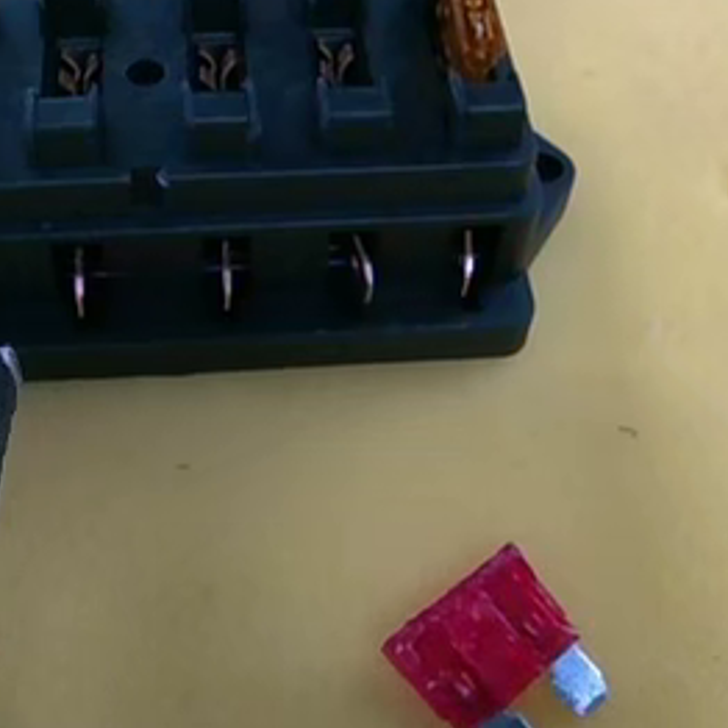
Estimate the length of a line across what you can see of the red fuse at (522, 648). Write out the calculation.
Actual size: about 1.8 cm
Edges: (442, 715), (566, 612)
Size in pixels = sqrt((566 - 442)^2 + (715 - 612)^2) = 161 px
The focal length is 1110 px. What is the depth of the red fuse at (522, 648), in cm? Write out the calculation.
Depth = focal length * actual size / size in pixels = 1110 * 1.8 / 161 = 12.4 cm
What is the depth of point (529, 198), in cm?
13.4
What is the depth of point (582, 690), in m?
0.116
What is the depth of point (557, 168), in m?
0.150
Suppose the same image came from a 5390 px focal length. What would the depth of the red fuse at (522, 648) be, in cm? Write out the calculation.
Depth = focal length * actual size / size in pixels = 5390 * 1.8 / 161 = 60.3 cm
